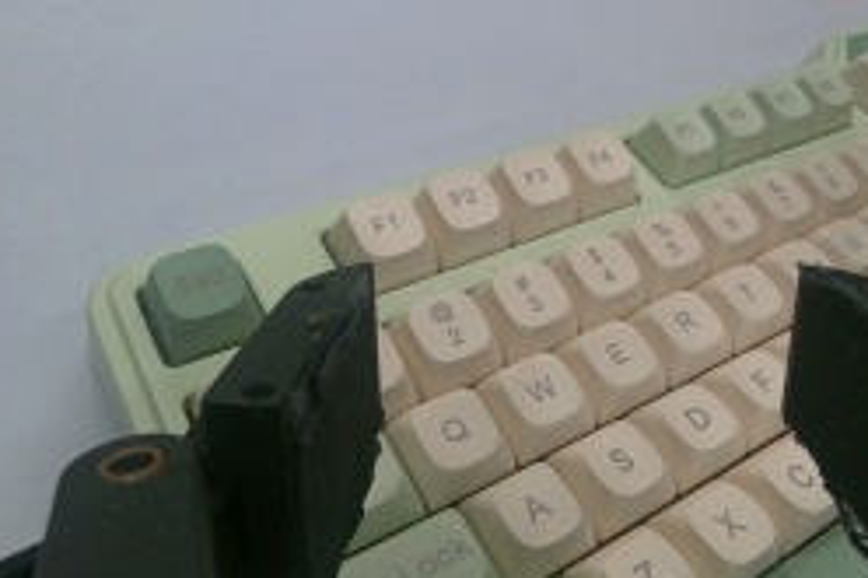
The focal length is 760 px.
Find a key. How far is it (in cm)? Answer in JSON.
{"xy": [526, 513], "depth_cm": 12.6}
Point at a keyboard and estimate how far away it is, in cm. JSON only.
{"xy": [607, 576], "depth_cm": 12.2}
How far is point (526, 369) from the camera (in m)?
0.144
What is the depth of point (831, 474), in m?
0.092
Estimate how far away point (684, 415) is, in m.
0.145
